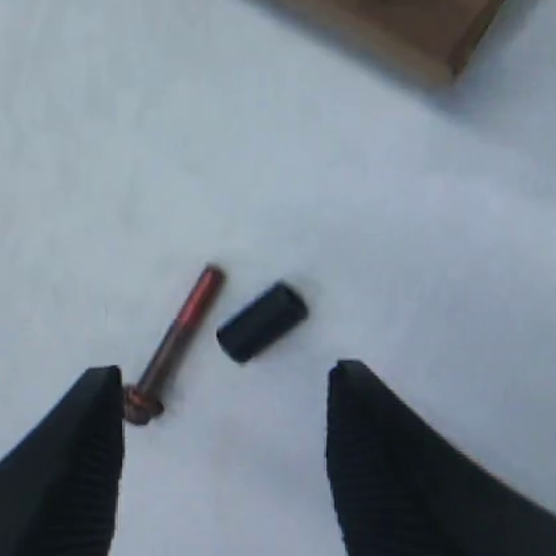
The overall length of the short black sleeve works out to 3.8 centimeters.
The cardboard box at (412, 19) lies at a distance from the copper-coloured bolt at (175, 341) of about 15.5 centimeters.
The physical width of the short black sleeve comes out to 1.8 centimeters.
